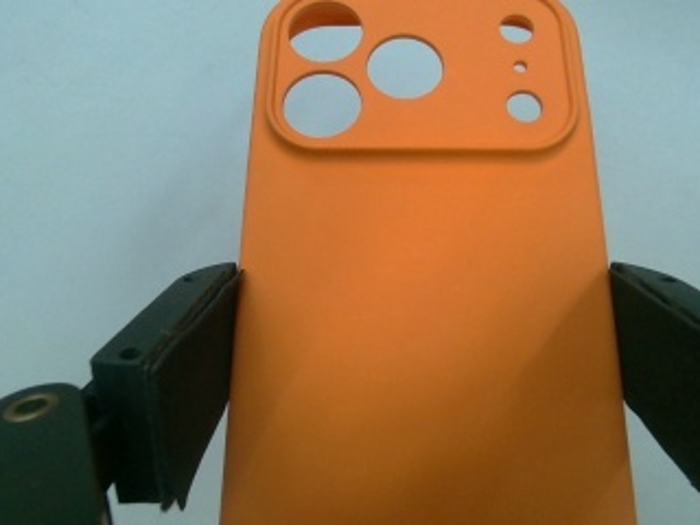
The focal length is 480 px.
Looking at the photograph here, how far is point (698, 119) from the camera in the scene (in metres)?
0.203

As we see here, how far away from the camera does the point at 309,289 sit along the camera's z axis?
0.281ft

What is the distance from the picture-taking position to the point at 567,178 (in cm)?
8.8

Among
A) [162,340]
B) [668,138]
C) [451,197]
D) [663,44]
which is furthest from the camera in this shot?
[663,44]

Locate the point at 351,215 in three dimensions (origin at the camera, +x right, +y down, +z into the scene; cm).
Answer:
(0.0, -0.9, 8.8)

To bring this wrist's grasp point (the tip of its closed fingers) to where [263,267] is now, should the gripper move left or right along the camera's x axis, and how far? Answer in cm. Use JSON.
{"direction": "left", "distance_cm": 3.0}

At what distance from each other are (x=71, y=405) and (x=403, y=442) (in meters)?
0.049

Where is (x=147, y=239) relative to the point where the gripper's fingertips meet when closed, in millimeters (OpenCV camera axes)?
(-99, -17, 89)

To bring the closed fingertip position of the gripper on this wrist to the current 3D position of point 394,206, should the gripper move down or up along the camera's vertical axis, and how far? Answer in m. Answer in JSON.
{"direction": "up", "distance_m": 0.018}

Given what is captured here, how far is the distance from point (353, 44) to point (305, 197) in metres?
0.176

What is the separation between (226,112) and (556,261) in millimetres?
184

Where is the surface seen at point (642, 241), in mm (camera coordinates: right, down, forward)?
(116, -8, 182)

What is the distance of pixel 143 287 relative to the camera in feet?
0.634

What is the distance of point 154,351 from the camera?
6.4 cm

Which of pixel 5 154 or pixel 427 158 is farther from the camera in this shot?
pixel 5 154

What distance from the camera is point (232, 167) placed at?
21.3 cm

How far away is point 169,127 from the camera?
0.225m

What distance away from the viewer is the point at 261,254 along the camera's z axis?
0.289 ft

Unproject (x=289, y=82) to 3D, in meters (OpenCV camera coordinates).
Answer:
(-0.012, -0.036, 0.095)

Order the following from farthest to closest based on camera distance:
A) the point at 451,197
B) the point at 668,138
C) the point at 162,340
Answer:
the point at 668,138
the point at 451,197
the point at 162,340

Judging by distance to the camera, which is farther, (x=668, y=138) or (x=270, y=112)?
(x=668, y=138)

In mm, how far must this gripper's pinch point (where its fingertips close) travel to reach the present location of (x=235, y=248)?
105

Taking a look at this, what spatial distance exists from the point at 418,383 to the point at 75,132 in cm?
22.1

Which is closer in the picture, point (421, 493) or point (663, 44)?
point (421, 493)

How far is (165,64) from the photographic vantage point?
9.50 inches

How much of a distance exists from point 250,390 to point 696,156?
211 mm

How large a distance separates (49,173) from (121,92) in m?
0.052
